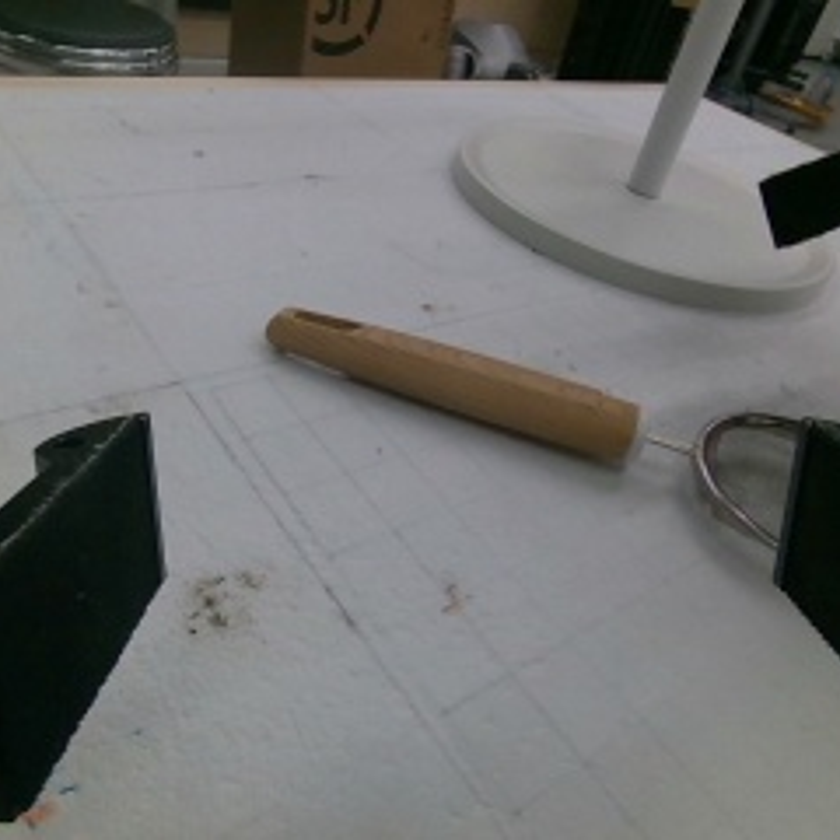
how long is the handle near (484, 390) ~12.2 cm
gripper aperture needed for the handle near (484, 390)? ~1.9 cm
Guess how far the handle near (484, 390) is from the lens. ~23.7 cm
